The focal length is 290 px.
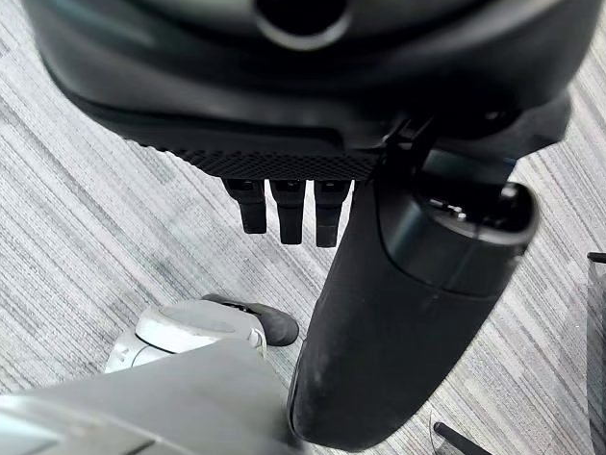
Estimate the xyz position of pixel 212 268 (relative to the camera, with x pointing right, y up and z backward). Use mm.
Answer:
(-157, -72, -504)

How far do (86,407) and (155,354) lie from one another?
0.470 ft

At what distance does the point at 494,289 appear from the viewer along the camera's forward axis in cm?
5.8

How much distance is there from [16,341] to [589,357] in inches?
45.56

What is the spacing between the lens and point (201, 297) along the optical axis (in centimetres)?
49.3

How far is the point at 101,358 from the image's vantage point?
1.512 ft

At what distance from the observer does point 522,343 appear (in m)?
0.61

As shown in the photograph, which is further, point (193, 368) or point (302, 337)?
point (302, 337)

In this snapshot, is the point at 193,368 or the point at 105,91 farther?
the point at 193,368

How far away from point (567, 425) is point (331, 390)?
0.91 metres

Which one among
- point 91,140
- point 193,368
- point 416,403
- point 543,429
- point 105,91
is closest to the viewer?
point 105,91

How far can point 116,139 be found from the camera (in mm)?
496

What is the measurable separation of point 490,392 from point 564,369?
0.727 ft

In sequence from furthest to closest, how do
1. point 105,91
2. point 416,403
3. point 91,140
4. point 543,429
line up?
1. point 543,429
2. point 91,140
3. point 416,403
4. point 105,91

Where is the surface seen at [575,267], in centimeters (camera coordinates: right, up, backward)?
(66.7, -9.9, -66.6)

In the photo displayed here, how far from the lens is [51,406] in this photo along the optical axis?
3.31 inches

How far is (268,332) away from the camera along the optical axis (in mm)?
494

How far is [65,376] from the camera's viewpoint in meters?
0.45

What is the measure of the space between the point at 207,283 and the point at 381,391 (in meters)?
0.47

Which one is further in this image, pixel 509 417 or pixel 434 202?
pixel 509 417

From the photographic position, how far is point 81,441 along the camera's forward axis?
0.08 m

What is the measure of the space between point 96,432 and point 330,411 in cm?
6.6

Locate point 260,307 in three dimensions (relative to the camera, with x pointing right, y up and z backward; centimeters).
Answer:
(-7.5, -14.0, -50.3)
